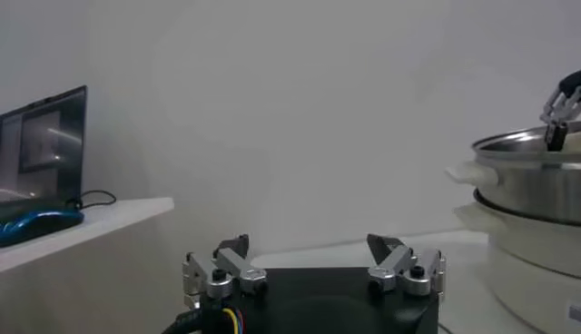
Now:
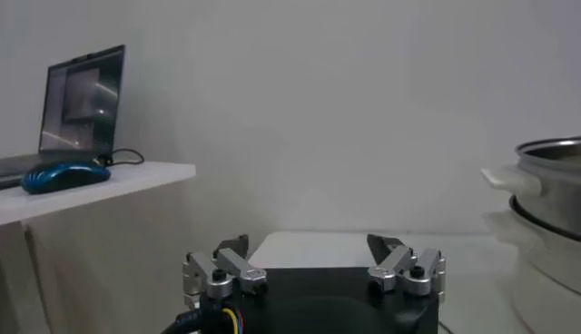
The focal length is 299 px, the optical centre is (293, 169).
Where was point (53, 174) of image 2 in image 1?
[20, 224]
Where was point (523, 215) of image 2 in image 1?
[487, 204]
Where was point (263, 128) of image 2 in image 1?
[236, 154]
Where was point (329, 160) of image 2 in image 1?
[304, 177]
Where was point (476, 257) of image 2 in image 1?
[453, 252]
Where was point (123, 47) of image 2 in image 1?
[84, 88]
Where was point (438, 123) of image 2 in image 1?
[401, 131]
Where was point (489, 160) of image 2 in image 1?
[451, 159]
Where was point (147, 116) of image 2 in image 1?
[114, 155]
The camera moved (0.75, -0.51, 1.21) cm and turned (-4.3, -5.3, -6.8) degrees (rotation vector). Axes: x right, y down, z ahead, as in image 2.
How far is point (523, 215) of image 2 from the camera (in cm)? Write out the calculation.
Same point in image 1: (487, 204)
Lens distortion: small
Corrected for the turn = (487, 204) rotated by (4.3, 5.3, 6.8) degrees = (522, 209)
Disparity in y = 209 - 215 = -6 px, too small to triangulate
Depth ~ 34.3 cm
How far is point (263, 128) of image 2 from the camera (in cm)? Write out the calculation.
Same point in image 1: (236, 154)
Lens distortion: small
Corrected for the turn = (236, 154) rotated by (4.3, 5.3, 6.8) degrees = (267, 127)
Disparity in x = 267 - 263 = 4 px, too small to triangulate
Depth ~ 72.2 cm
